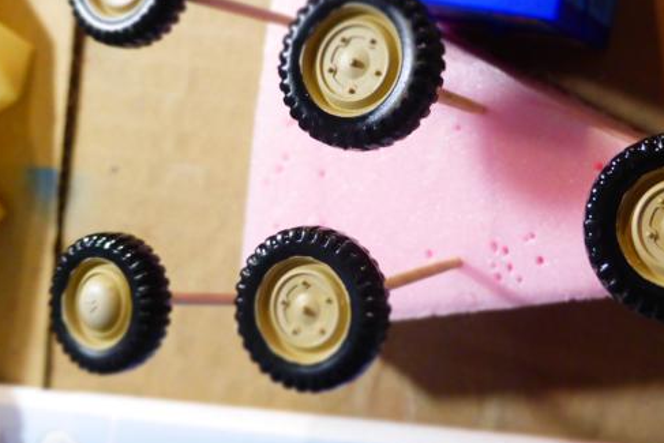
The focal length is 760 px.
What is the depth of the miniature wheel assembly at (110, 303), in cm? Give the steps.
Opposite edges: (110, 232), (110, 375)
Actual size: about 2.1 cm
Apparent size = 375 - 232 = 143 px
Depth = focal length * actual size / apparent size = 760 * 2.1 / 143 = 11.2 cm
